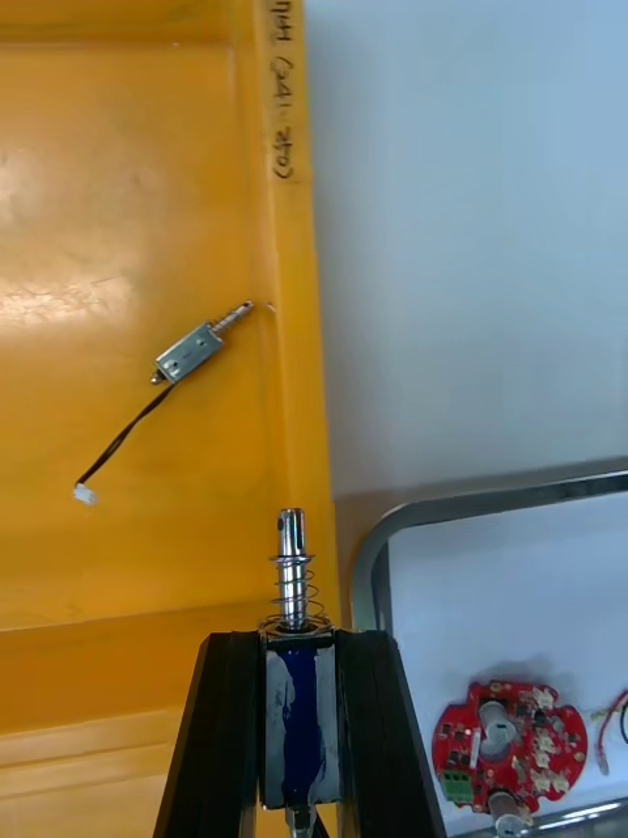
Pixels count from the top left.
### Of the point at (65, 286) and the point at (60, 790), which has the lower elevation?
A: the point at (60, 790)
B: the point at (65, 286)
B: the point at (65, 286)

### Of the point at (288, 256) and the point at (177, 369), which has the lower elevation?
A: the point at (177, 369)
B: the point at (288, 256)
A: the point at (177, 369)

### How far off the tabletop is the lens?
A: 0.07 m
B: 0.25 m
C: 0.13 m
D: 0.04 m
B: 0.25 m

